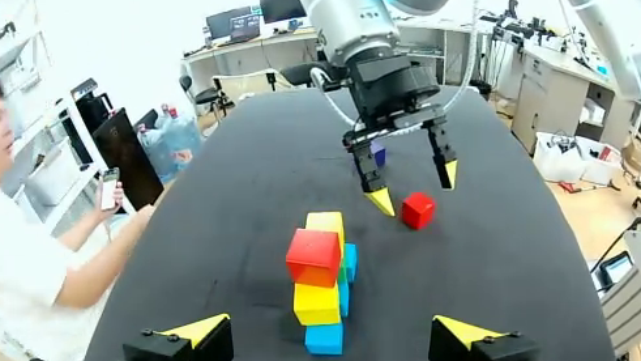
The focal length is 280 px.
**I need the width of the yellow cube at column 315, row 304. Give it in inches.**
1.2 inches

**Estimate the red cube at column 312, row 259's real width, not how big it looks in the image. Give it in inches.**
1.4 inches

